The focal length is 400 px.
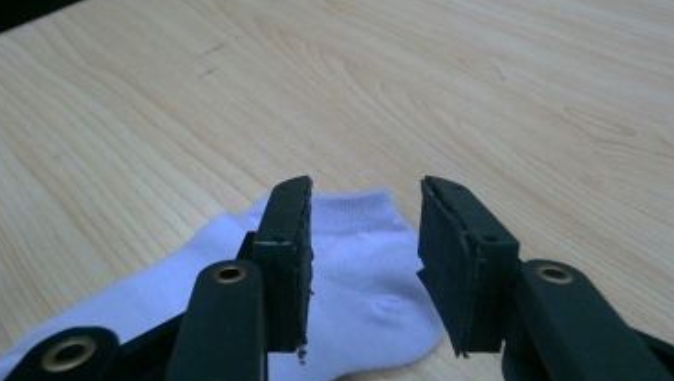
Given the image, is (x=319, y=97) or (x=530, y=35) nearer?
(x=319, y=97)

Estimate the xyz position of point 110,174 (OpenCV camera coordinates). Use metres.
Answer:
(-0.118, -0.008, 0.205)

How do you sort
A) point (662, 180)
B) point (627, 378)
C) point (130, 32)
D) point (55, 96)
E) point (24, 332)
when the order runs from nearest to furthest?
point (627, 378) → point (24, 332) → point (662, 180) → point (55, 96) → point (130, 32)

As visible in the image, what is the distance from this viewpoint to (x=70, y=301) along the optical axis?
163 mm

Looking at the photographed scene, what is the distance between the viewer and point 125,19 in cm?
30.5

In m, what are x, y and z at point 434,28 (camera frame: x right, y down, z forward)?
(0.069, -0.114, 0.278)

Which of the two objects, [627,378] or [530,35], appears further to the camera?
[530,35]

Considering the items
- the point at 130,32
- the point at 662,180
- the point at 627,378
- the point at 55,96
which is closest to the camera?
the point at 627,378

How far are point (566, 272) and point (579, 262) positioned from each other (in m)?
0.114

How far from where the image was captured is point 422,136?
0.699 ft

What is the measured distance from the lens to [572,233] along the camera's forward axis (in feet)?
0.569

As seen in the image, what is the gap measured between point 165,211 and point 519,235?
0.162 metres

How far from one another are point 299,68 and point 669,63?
0.751 feet

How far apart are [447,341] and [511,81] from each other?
165mm

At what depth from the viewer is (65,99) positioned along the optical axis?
0.808ft

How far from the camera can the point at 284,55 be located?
265 mm

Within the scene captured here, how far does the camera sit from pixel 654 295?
0.509ft

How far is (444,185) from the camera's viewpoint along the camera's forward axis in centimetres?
9.6

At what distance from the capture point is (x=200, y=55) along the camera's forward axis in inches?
10.58

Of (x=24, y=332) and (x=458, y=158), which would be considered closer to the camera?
(x=24, y=332)

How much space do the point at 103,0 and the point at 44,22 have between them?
0.156ft

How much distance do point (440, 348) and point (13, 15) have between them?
43.9 centimetres

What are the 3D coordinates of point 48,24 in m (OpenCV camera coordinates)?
(-0.226, -0.130, 0.305)
